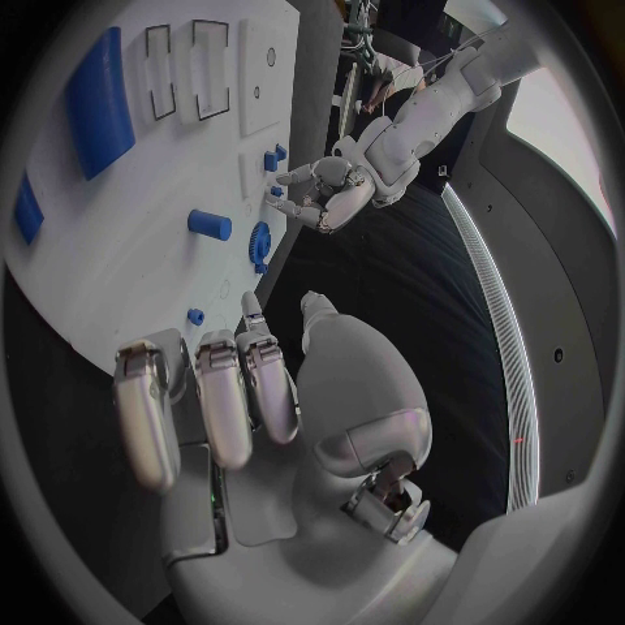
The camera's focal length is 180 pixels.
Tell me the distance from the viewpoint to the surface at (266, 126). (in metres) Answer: 0.19
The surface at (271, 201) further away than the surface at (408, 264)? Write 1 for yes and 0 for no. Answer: 0
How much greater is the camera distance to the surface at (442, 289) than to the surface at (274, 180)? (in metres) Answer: 0.95
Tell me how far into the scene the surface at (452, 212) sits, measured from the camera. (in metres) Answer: 2.12
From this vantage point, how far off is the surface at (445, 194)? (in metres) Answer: 2.32
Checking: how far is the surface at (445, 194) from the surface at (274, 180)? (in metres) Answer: 3.62
